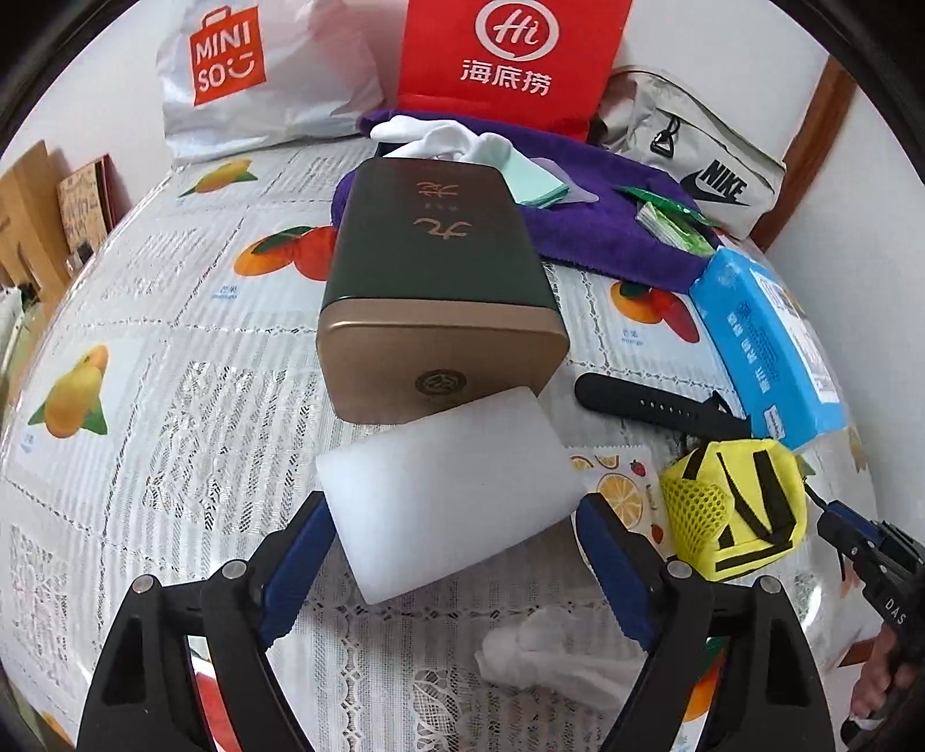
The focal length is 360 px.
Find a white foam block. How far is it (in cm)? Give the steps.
Location: (432, 497)
Edge pixels: (425, 418), (480, 560)
Size in the image = √((480 − 425)² + (560 − 418)²) = 152 px
Physical size ≈ 4.8 cm
Distance from the camera = focal length × physical size ÷ size in the image = 360 × 4.8 ÷ 152 = 11.4 cm
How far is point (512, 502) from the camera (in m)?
0.107
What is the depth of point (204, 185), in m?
0.224
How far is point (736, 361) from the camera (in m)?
0.198
